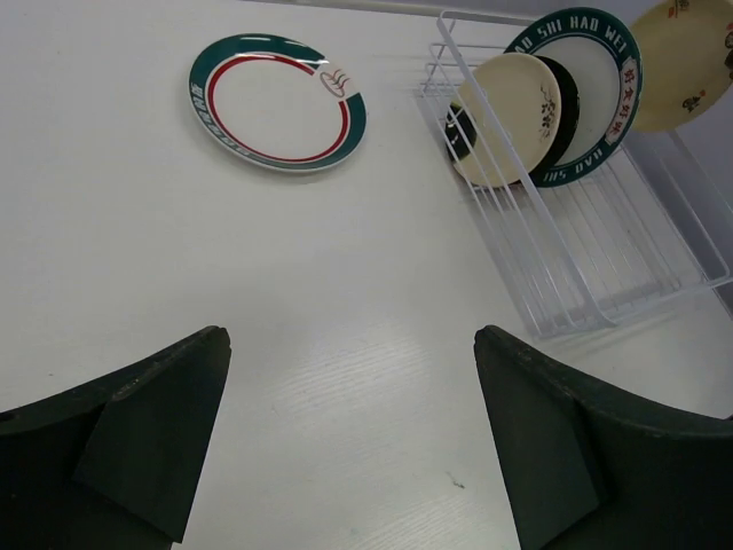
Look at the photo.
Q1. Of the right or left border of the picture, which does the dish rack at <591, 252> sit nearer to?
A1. Right

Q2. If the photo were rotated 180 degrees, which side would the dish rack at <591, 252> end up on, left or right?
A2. Left

